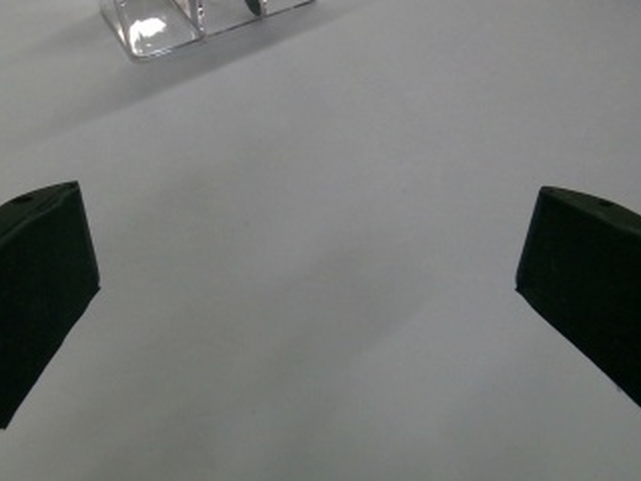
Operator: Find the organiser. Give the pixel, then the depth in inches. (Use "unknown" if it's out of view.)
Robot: x=159, y=25, 8.9 in
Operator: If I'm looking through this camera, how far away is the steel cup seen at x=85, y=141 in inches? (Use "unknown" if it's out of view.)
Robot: unknown
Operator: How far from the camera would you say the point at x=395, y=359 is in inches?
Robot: 6.9 in
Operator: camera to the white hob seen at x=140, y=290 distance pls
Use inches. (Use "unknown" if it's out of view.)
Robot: unknown
